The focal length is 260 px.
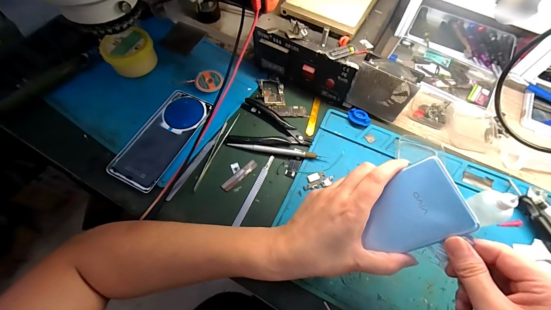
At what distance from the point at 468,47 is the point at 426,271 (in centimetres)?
39.7

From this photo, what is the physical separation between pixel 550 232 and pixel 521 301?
0.190 meters

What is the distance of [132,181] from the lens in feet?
1.163

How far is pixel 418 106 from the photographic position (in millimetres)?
416

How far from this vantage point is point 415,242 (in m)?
0.249

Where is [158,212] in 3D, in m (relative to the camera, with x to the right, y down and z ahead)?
(-0.152, 0.074, 0.337)

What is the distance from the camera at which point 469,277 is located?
208mm

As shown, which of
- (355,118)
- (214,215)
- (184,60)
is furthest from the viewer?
(184,60)

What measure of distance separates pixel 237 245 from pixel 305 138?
19.1 cm

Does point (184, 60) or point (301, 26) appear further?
point (184, 60)

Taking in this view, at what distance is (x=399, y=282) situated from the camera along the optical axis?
0.976 ft

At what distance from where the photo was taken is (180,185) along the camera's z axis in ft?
1.165

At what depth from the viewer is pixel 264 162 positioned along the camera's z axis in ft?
1.212

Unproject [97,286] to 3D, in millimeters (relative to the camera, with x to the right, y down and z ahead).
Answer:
(-174, 128, 255)

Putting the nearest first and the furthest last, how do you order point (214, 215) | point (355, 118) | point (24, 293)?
point (24, 293)
point (214, 215)
point (355, 118)

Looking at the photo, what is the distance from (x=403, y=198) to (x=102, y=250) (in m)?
0.312

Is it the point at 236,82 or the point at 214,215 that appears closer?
the point at 214,215

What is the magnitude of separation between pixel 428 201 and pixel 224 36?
422 mm

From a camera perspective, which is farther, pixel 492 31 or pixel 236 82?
pixel 492 31

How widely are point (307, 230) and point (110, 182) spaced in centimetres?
27.9

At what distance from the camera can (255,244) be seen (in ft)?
0.853

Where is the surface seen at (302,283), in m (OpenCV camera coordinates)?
(0.031, 0.146, 0.293)

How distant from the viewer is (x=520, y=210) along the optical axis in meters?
0.329
